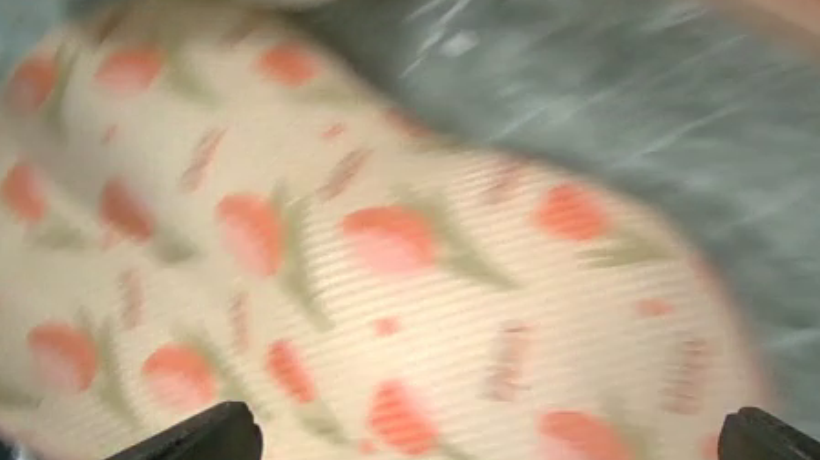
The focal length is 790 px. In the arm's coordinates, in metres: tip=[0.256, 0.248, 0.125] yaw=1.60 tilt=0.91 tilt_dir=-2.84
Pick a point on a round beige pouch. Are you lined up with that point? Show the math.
Round beige pouch: pixel (210, 236)
Going straight down, the gripper lands at: (589, 388)
Error right in the picture ≈ -0.118 m
Error up in the picture ≈ 0.046 m
Picture right, in the arm's axes = (cos(yaw), sin(yaw)) = (cos(1.60), sin(1.60)) = (-0.029, 1.000)
Picture up, in the arm's axes = (-sin(yaw), cos(yaw)) = (-1.000, -0.029)
Move = error right × picture right + error up × picture up = -0.118 × (-0.029, 1.000) + 0.046 × (-1.000, -0.029) = (-0.043, -0.119) m
Goal = tip + move = (0.256, 0.248) + (-0.043, -0.119) = (0.213, 0.129) m
Length of the move = √((-0.043)² + (-0.119)²) = 0.127 m
Lined up (within 0.02 m)? 0.127 ≥ 0.02, so no
